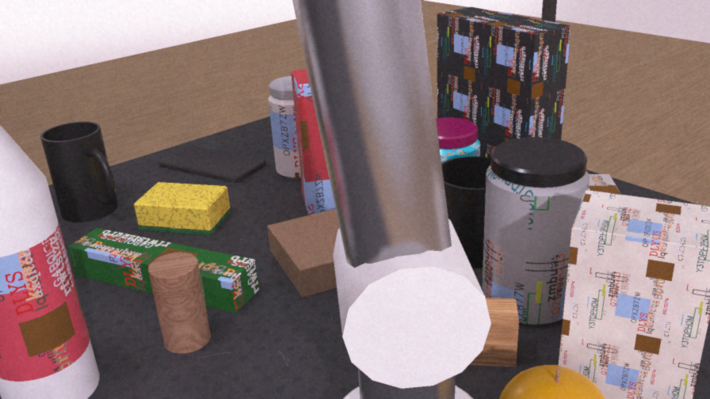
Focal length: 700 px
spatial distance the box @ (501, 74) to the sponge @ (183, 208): 40.8 cm
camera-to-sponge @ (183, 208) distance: 81.0 cm
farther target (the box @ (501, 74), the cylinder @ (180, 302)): the box
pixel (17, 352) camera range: 53.0 cm
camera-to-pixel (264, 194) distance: 91.4 cm
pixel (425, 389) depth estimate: 43.6 cm
